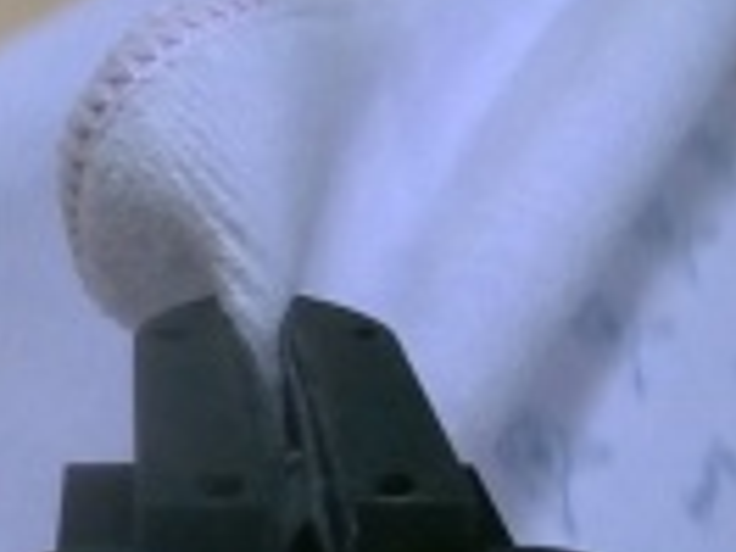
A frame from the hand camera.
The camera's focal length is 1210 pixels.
Let me know the depth of point column 393, row 259. (in centimetres) Round it. Answer in a sentence.
It's roughly 17 cm from the lens.
So how far is point column 476, row 142 from point column 393, row 259, in centimetres? Round it. Tell me briefly.
3 cm or so.
Work out how far point column 398, row 97 is from point column 203, row 476. (in centimetres) Round it. Tell me briefly.
Looks like 11 cm.
point column 476, row 142 or point column 404, row 443 nearer to camera
Answer in a sentence.
Pretty sure it's point column 404, row 443.
